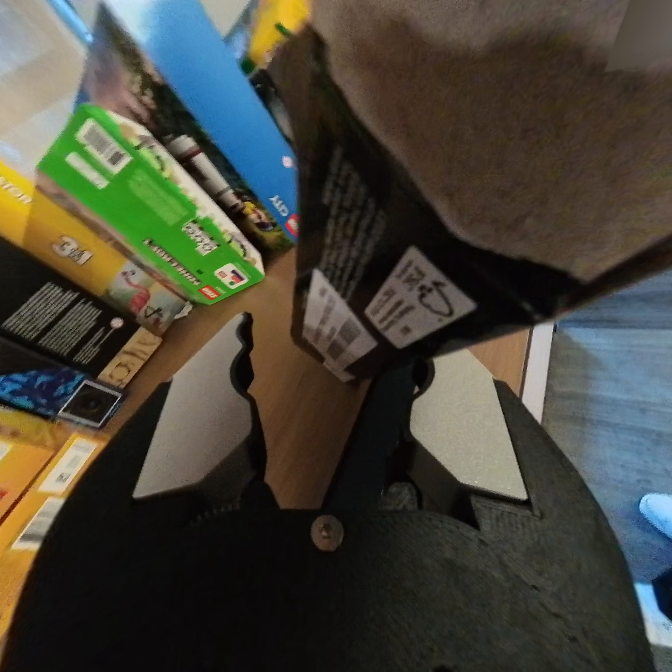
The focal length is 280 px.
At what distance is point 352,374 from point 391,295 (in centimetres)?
6.8

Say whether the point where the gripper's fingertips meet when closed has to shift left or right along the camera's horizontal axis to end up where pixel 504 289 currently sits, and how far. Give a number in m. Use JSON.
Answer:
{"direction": "right", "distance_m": 0.025}

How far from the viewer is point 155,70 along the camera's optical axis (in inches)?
8.75

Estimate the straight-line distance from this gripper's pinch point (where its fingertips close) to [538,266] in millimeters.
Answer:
120

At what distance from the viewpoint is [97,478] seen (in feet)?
0.206

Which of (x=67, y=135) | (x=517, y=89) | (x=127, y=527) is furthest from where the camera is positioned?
(x=67, y=135)

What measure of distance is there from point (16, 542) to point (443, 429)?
312 mm

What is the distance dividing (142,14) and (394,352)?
31.9cm

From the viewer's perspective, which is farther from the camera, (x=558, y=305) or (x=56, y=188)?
(x=56, y=188)

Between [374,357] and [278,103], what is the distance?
32.2cm

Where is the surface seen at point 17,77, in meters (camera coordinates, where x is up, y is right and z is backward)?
(0.428, -0.528, -0.468)

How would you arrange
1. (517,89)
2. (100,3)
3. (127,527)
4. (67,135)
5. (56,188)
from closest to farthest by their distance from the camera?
1. (517,89)
2. (127,527)
3. (100,3)
4. (67,135)
5. (56,188)

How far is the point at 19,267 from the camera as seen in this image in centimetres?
27.5

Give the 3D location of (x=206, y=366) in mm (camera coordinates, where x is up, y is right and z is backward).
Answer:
(-10, -44, -95)

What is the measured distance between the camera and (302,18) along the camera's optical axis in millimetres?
282

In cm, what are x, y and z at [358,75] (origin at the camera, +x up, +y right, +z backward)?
(3.3, 0.3, -3.6)

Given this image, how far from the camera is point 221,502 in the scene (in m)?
0.067

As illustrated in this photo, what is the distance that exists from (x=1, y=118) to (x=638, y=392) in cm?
179.9

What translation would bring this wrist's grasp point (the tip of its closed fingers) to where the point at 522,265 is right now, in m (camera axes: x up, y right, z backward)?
(-0.005, 0.025, 0.116)

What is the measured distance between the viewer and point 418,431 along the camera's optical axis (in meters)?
0.072

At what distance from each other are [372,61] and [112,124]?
0.289 meters

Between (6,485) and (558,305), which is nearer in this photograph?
(558,305)

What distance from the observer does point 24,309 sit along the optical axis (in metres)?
0.279

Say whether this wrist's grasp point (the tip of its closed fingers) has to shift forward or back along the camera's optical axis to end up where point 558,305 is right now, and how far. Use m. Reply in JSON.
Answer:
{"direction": "back", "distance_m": 0.115}

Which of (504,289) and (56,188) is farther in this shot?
(56,188)

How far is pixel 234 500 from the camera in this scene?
0.232 feet

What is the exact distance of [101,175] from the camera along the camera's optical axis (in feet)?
0.803
